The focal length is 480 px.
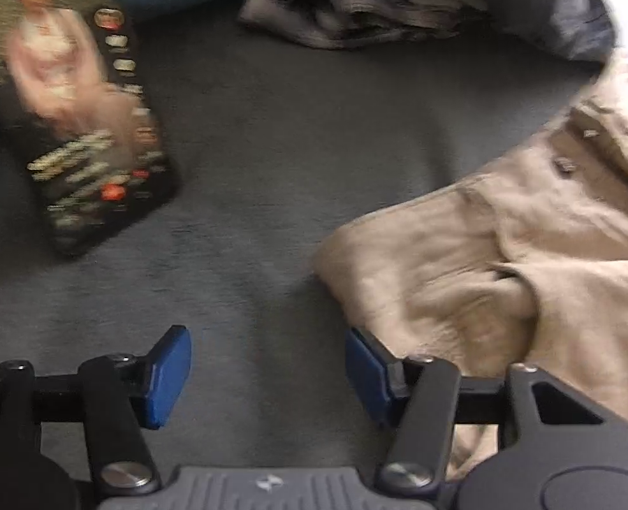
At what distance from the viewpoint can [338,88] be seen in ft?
0.932

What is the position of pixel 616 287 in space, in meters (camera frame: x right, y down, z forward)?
(0.164, 0.020, 0.219)

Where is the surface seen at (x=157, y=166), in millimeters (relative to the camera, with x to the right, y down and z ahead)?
(-79, -45, 230)

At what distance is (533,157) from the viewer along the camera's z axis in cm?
26.3

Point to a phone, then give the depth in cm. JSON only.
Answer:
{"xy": [66, 76], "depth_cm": 18.6}

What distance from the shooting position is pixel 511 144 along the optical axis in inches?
10.77

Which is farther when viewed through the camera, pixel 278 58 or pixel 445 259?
pixel 278 58

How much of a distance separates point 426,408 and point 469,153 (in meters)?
0.216

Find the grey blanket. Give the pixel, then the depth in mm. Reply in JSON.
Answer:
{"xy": [264, 146], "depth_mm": 256}

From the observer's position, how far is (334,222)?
0.236m

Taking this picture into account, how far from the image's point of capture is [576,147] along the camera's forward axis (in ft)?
0.905

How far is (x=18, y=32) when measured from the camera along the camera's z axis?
16.4 cm

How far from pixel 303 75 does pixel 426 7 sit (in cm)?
9.6

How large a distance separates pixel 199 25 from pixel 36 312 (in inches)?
9.00

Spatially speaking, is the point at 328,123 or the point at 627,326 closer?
the point at 627,326

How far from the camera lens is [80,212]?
210 millimetres

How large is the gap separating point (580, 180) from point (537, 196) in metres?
0.048

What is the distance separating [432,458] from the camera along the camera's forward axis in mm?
67

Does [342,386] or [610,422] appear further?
[342,386]
